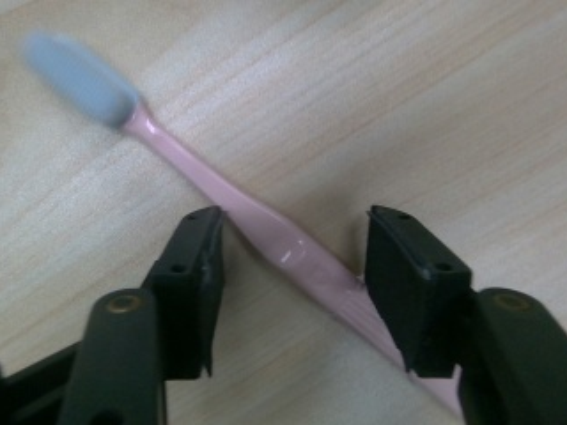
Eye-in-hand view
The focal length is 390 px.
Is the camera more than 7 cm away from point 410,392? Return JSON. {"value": true}
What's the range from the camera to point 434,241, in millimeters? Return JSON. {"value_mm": 79}
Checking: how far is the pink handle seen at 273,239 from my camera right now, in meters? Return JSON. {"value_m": 0.109}
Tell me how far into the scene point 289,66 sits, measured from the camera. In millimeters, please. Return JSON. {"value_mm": 106}
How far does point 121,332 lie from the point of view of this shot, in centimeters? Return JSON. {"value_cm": 5.8}
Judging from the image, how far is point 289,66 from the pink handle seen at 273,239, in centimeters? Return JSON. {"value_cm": 4.8}
